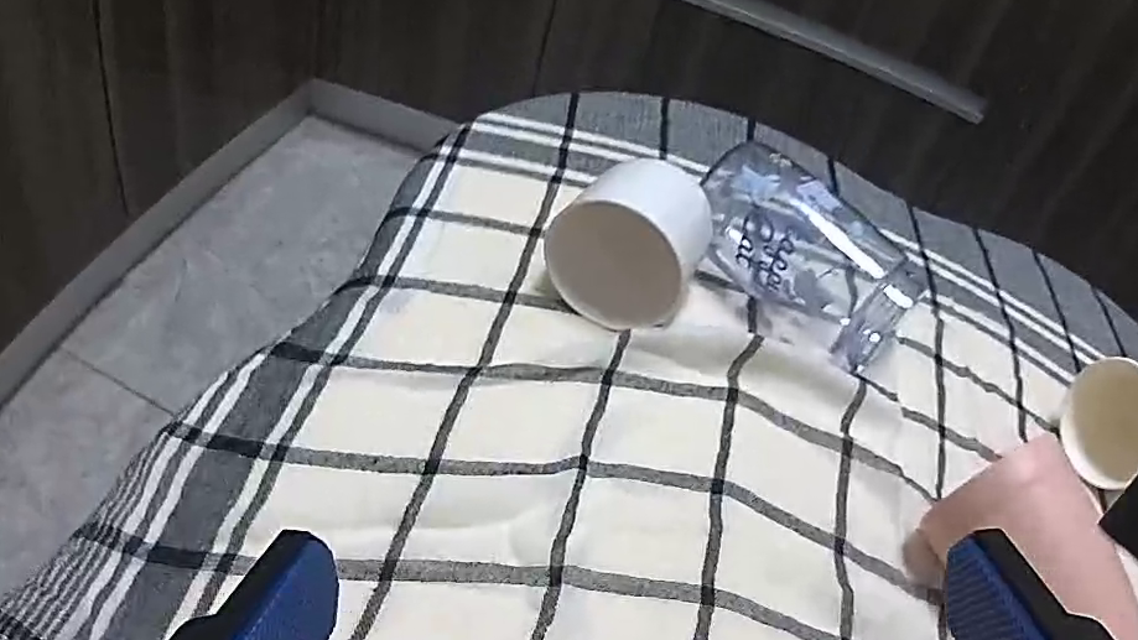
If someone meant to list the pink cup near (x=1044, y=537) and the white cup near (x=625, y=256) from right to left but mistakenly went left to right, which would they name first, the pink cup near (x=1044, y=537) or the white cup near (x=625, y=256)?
The white cup.
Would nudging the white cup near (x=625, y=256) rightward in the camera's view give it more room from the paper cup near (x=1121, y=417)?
No.
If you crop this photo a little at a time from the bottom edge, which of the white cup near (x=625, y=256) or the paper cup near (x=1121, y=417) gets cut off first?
The paper cup.
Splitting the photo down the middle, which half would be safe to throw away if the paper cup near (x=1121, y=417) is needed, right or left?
Left.
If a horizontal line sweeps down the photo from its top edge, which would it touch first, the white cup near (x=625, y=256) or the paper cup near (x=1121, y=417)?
The white cup.
